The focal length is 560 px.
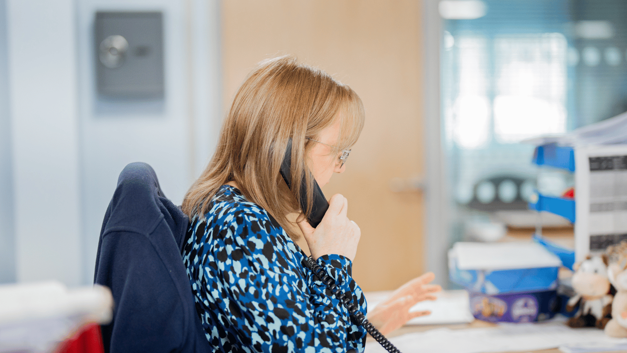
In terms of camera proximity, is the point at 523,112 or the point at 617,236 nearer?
the point at 617,236

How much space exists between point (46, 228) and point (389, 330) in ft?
6.23

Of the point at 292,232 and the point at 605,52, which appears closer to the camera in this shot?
the point at 292,232

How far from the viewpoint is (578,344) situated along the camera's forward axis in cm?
121

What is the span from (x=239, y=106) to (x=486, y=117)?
1.93m

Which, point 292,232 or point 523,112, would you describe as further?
point 523,112

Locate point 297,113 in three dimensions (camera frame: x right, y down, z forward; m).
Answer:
(-0.03, -0.12, 1.09)

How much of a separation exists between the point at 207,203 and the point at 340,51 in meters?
1.78

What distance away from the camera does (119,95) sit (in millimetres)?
2557

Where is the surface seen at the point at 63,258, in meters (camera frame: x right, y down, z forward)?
(-1.12, 0.37, 2.52)

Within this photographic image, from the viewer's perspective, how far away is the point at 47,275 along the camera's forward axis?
2504 mm

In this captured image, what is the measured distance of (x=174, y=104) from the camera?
2.60 metres

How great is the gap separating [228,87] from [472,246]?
1.48 metres

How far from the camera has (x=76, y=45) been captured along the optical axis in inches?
99.2

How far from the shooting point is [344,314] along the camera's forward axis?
1028 mm

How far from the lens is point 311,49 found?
2642 mm

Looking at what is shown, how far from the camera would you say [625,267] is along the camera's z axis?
1.27 m

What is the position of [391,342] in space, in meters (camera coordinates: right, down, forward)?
(0.17, 0.37, 1.22)

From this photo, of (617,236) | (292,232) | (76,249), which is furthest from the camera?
(76,249)

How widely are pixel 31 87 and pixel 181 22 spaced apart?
28.2 inches

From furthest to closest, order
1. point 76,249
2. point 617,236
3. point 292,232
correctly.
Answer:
point 76,249, point 617,236, point 292,232

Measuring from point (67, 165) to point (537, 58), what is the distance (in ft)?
7.52

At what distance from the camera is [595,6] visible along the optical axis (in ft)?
9.21
